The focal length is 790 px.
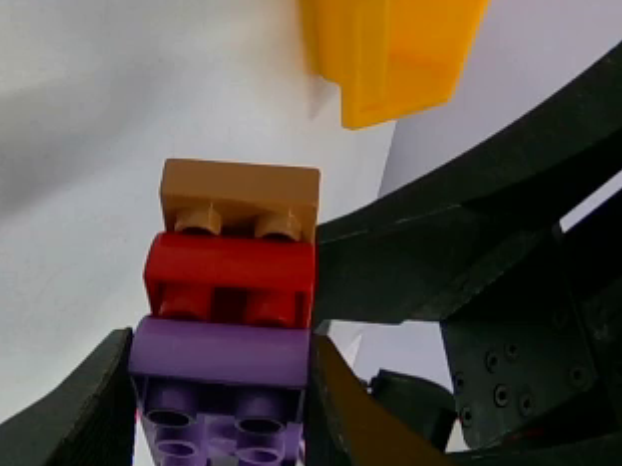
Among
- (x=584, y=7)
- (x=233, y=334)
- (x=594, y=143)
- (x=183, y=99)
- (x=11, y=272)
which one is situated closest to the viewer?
(x=233, y=334)

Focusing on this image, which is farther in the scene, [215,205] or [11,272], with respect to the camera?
[11,272]

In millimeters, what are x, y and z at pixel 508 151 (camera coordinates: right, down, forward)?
(45, -19, 184)

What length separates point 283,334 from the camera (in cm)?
14.1

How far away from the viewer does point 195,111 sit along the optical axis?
1.090 ft

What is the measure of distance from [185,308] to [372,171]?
2.015ft

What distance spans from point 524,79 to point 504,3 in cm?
7.4

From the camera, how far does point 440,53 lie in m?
0.49

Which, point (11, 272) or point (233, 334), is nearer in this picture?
point (233, 334)

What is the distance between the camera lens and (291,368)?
13.5 centimetres

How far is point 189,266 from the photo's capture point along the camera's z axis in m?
0.14

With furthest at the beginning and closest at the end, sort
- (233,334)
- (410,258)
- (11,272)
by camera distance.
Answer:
(11,272) > (410,258) > (233,334)

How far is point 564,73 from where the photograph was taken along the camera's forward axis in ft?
2.48

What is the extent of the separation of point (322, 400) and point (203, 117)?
0.821 ft

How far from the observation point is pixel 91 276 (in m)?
0.29

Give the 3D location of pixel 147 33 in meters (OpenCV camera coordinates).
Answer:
(-0.058, -0.070, 0.275)

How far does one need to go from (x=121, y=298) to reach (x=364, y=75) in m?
0.20

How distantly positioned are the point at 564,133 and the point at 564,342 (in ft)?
0.16

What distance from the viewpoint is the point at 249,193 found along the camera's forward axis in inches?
6.03

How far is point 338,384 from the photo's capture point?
114 mm

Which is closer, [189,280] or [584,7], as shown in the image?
[189,280]

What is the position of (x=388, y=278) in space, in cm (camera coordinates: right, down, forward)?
(1.9, 1.2, 20.4)
